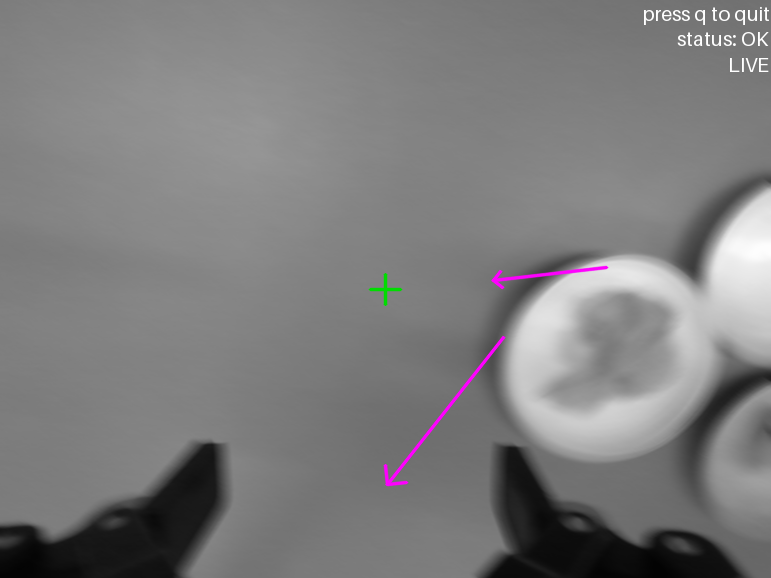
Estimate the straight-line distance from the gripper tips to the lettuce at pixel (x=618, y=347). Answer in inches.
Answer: about 16.8 inches
